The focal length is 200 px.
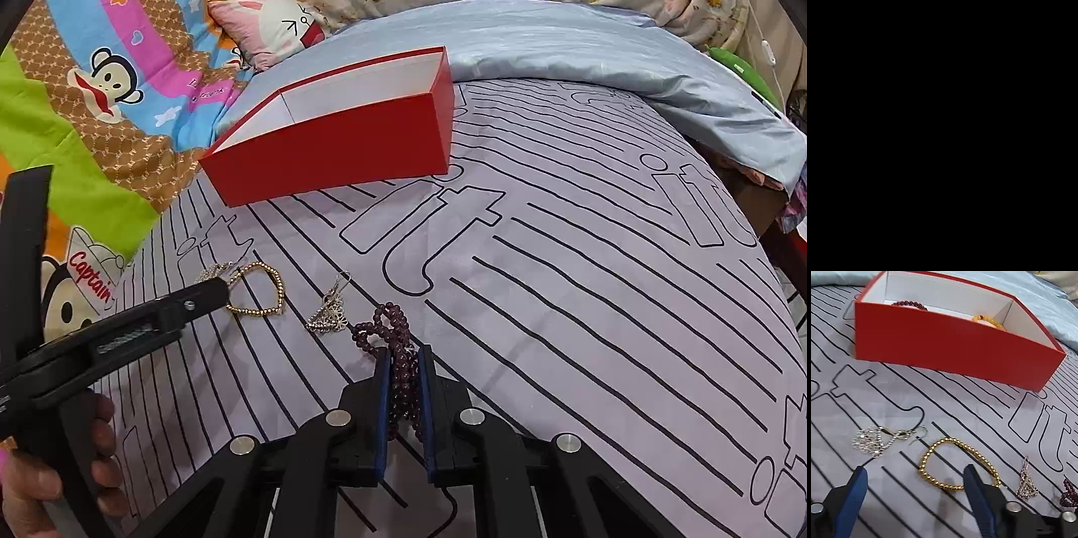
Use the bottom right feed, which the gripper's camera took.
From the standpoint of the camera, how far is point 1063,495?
0.154 m

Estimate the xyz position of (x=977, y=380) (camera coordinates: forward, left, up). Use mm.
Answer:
(220, -37, 27)

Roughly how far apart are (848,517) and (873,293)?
235mm

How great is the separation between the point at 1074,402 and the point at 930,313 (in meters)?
0.248

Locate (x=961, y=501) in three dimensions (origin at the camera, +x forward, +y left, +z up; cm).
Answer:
(13.3, -1.4, -7.0)

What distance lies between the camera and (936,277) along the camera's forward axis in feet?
0.938

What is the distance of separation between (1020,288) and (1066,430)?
0.584 metres

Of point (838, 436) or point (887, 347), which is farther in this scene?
point (887, 347)

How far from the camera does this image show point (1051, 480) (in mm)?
167

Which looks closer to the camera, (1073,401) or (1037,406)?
(1037,406)

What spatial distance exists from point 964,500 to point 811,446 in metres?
0.122

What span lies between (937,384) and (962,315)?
19.8 centimetres

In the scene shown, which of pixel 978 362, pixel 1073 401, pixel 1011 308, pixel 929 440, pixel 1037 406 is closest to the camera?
pixel 929 440

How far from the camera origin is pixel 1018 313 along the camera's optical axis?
0.995ft

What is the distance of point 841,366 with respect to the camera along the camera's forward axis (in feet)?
0.592

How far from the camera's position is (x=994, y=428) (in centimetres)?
18.4

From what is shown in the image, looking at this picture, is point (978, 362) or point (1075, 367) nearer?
point (978, 362)

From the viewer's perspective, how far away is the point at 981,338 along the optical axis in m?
0.181

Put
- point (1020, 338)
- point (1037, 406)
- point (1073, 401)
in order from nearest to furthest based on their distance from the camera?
point (1020, 338) < point (1037, 406) < point (1073, 401)

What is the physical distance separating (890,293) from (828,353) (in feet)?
0.587

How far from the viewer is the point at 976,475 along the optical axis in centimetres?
10.7

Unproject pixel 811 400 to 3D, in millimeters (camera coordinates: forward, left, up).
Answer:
(146, 115, 5)

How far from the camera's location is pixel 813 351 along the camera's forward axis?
0.602ft
